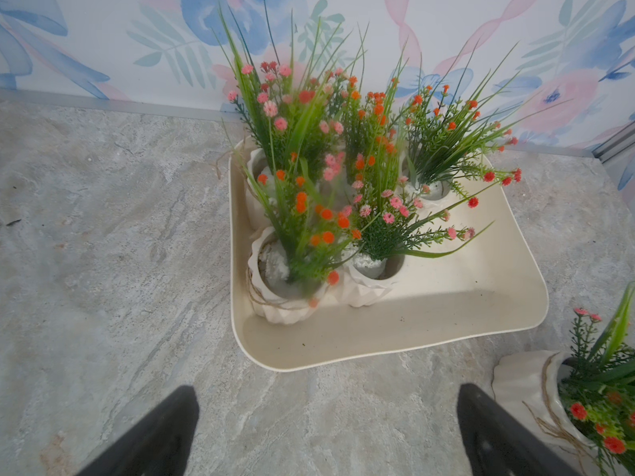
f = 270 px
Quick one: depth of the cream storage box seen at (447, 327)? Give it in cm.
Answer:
34.8 centimeters
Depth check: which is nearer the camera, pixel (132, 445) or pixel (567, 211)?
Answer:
Pixel (132, 445)
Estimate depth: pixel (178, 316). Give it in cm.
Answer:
29.9 centimeters
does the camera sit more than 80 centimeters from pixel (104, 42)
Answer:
Nope
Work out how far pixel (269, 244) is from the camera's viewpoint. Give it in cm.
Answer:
27.4 centimeters
